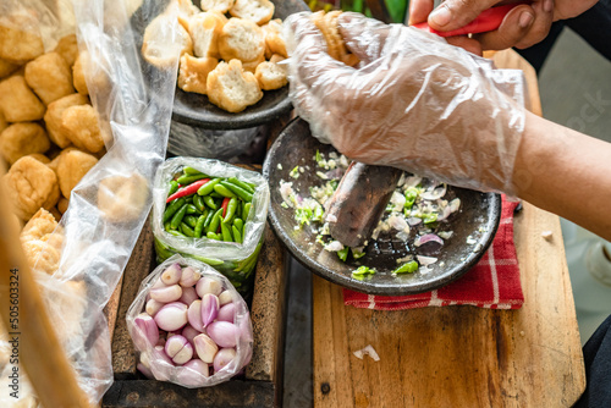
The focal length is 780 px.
what is distance between the transparent plastic glove at (407, 103) and the clear plastic bag at (207, 247)
Measure in cm. Answer in a sentence. -> The real-world distance between the transparent plastic glove at (407, 103) and the clear plastic bag at (207, 247) is approximately 20.4cm.
What's the 3D distance the red checkered cloth at (471, 285) to the golden fried tofu piece at (164, 43) in cm? Answer in a sentence. -> The direct distance between the red checkered cloth at (471, 285) and the golden fried tofu piece at (164, 43) works out to 35.1cm.
Determine whether the wooden pestle is positioned at a distance of less than 30cm from the camera. True or false? -> False.
Measure how much further back the golden fried tofu piece at (164, 43) is relative to the transparent plastic glove at (407, 103). Measure in cm. Answer in a sentence. -> Seen from the camera, the golden fried tofu piece at (164, 43) lies further off than the transparent plastic glove at (407, 103) by about 13.9cm.
depth from camera for the clear plastic bag at (207, 247)
Measure in cm. Answer in a sentence. -> The depth at the clear plastic bag at (207, 247) is 64.9cm.
